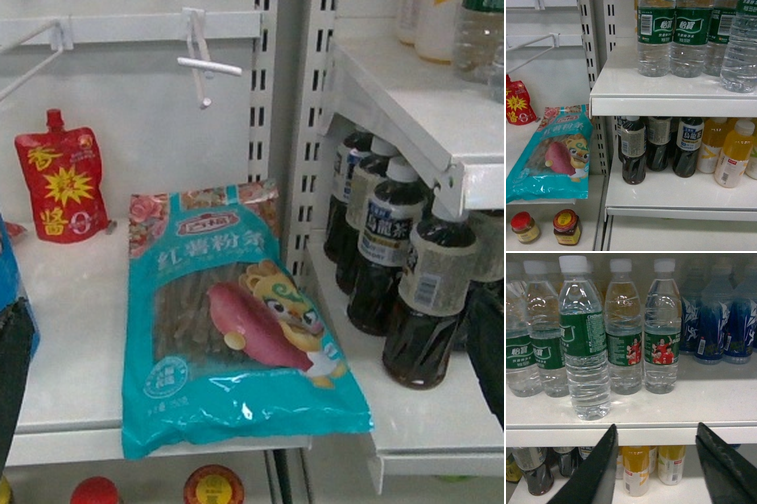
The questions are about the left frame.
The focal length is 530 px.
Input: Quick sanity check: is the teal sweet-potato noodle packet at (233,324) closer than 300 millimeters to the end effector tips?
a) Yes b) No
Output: b) No
